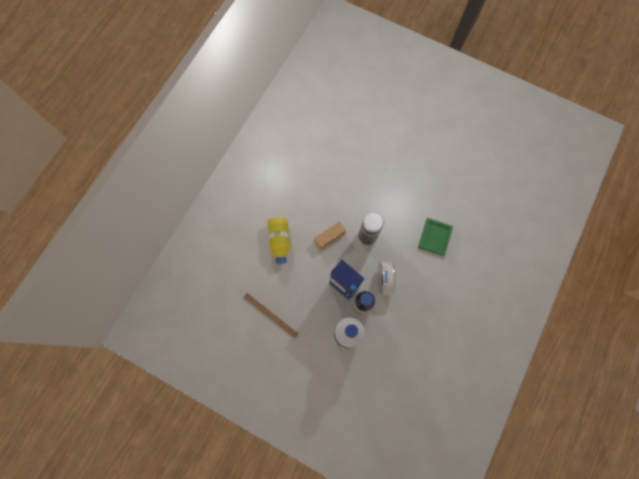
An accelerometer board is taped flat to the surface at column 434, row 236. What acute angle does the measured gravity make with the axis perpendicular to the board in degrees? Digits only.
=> 0
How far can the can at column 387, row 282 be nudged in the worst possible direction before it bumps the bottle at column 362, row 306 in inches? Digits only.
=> 1.0
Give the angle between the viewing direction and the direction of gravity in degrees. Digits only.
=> 15
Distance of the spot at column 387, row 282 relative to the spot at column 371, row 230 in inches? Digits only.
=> 5.4
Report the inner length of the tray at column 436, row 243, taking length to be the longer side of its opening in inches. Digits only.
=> 2.8
